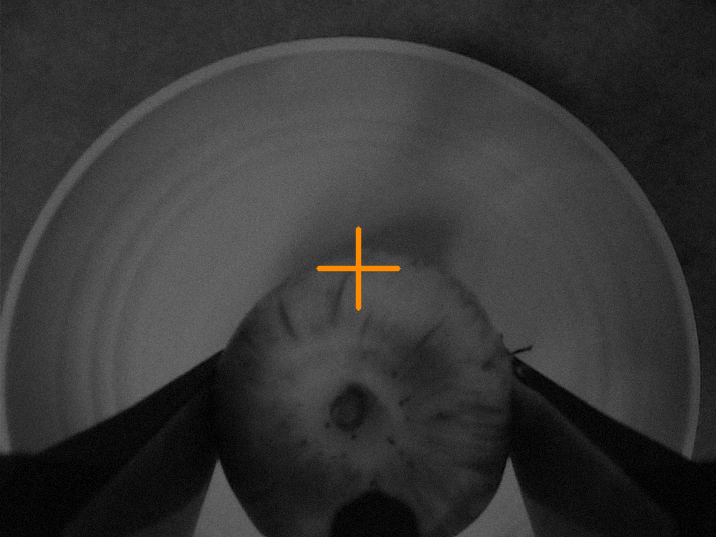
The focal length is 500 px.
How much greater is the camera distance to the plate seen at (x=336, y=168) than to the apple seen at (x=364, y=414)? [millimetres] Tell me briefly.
62 mm, approximately.
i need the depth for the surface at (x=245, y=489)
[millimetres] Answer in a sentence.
It's roughly 103 mm from the lens.
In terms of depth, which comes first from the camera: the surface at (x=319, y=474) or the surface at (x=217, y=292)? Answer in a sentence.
The surface at (x=319, y=474) is closer to the camera.
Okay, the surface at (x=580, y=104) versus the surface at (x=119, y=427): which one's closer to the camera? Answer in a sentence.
I'd say the surface at (x=119, y=427).
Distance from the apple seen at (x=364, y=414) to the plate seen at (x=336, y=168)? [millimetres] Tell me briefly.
approx 88 mm
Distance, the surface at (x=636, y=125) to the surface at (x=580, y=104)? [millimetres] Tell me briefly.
roughly 20 mm
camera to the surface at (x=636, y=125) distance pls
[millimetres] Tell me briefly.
Maybe 167 mm.
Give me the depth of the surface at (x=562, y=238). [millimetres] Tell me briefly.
165 mm, roughly.
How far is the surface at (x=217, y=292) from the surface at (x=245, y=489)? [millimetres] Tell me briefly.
About 74 mm.
